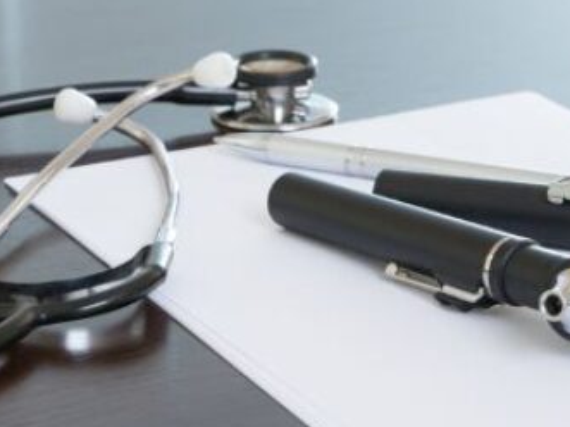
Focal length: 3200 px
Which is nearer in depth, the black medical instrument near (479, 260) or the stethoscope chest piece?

Measured from the camera, the closer of the black medical instrument near (479, 260) and the stethoscope chest piece is the black medical instrument.

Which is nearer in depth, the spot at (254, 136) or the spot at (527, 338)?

Measured from the camera, the closer of the spot at (254, 136) and the spot at (527, 338) is the spot at (527, 338).

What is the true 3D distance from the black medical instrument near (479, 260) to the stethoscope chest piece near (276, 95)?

A string stretched from the black medical instrument near (479, 260) to the stethoscope chest piece near (276, 95) would measure 21.6 cm.

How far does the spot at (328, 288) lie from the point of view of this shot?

Seen from the camera, the spot at (328, 288) lies at a depth of 114.1 cm.

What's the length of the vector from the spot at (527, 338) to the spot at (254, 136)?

As the crow flies, the spot at (527, 338) to the spot at (254, 136) is 22.2 cm.

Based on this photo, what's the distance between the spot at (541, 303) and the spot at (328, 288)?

From the spot at (541, 303) to the spot at (328, 288) it is 9.3 cm.

